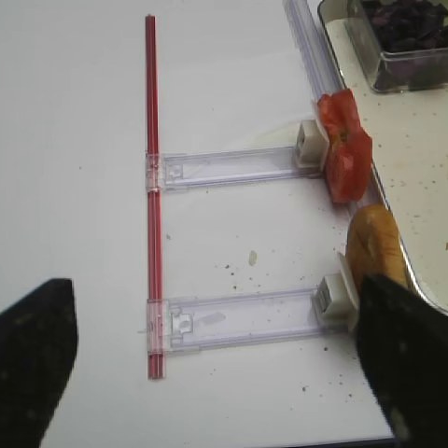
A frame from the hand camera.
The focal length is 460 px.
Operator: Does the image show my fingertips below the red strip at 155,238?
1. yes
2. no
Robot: 1
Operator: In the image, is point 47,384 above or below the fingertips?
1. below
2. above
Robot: 1
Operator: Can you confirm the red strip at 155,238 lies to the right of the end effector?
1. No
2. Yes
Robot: 1
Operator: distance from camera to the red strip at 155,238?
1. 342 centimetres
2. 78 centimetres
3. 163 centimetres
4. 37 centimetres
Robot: 4
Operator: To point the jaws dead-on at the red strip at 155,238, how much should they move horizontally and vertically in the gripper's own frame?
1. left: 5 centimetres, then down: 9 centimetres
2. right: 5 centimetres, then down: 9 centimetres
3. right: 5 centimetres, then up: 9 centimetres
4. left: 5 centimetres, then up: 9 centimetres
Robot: 1
